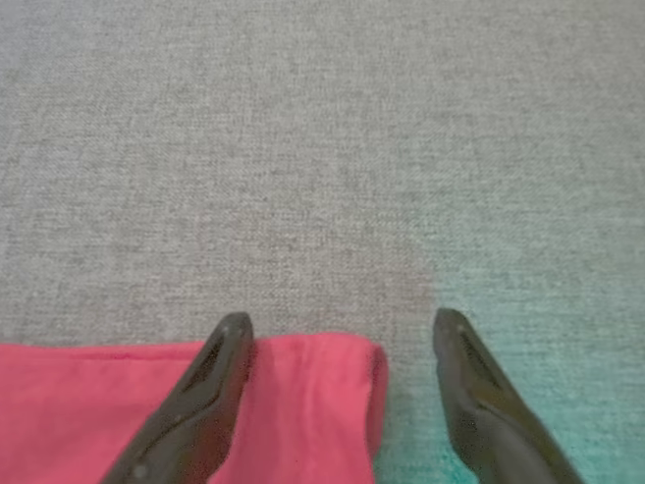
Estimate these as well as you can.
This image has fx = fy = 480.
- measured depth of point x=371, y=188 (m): 0.13
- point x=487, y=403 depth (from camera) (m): 0.08
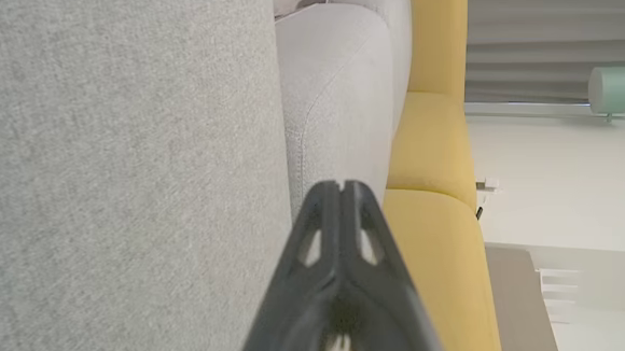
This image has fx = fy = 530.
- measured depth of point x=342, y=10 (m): 1.37
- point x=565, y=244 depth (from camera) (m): 1.97
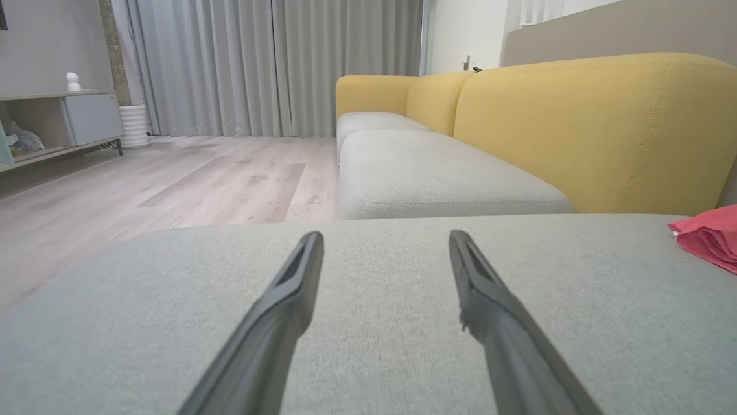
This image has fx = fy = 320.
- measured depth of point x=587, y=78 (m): 0.78
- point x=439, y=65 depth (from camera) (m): 2.82
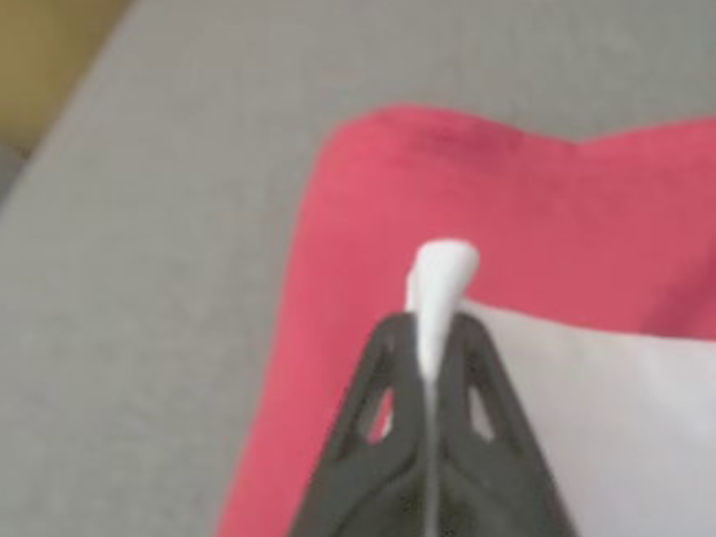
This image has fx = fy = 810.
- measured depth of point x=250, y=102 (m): 0.33
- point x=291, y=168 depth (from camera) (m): 0.28
